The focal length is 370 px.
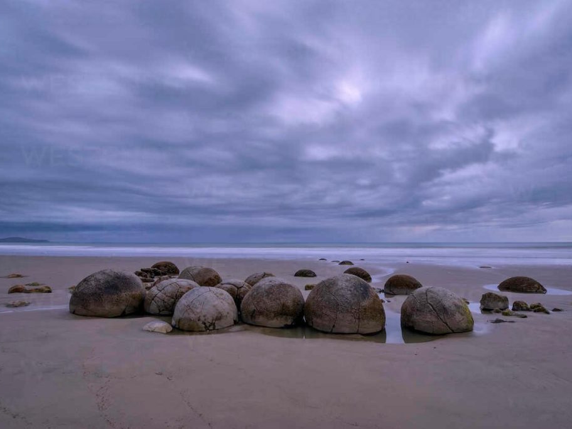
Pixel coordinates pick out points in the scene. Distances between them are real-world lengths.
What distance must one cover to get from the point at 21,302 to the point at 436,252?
139 feet

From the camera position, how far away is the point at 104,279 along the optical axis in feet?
25.3

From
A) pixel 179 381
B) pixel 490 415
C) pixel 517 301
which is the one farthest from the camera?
pixel 517 301

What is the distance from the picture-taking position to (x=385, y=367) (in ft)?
15.6

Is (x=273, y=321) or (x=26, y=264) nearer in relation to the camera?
(x=273, y=321)

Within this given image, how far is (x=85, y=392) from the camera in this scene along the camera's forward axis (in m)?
3.88

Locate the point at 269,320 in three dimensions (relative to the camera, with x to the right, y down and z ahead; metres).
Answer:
(-0.29, 1.94, 6.82)

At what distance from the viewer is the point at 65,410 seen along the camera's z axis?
11.5 ft

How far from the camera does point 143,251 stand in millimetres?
50658

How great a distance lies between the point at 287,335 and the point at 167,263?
11.9 metres

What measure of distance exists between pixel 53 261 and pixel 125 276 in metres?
21.6

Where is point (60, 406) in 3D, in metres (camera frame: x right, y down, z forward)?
(-2.13, 1.82, 3.57)

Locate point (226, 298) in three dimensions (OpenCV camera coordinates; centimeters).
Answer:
(-111, 157, 696)

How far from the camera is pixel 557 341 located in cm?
593

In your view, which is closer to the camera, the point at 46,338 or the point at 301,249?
the point at 46,338

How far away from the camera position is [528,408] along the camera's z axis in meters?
3.65

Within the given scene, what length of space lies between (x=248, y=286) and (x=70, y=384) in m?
4.63

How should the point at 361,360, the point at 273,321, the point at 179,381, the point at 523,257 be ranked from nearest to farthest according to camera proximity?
1. the point at 179,381
2. the point at 361,360
3. the point at 273,321
4. the point at 523,257

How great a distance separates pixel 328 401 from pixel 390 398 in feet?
2.14

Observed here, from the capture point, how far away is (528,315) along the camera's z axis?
787cm

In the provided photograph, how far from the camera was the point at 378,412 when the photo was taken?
3.54 m

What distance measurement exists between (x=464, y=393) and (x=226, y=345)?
325 cm

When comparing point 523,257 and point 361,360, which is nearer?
point 361,360
